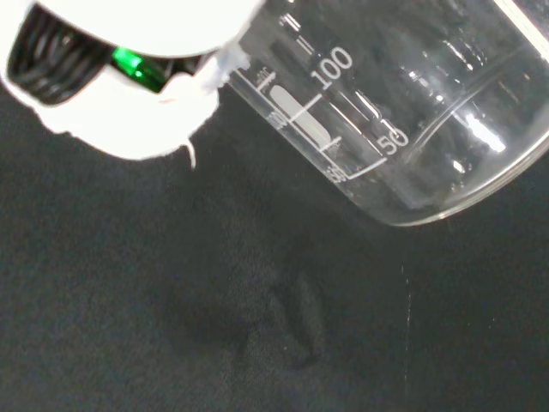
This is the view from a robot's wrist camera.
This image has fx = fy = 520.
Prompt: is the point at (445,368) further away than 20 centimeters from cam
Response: yep

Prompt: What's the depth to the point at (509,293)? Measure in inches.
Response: Maybe 11.5 inches.

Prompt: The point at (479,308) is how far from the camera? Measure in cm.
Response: About 28.8 centimeters.

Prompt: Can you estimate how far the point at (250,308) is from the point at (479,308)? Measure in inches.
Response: Somewhere around 5.0 inches.

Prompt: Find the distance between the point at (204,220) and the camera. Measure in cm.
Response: 25.2 centimeters, roughly.

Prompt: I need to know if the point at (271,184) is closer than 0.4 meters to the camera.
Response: yep

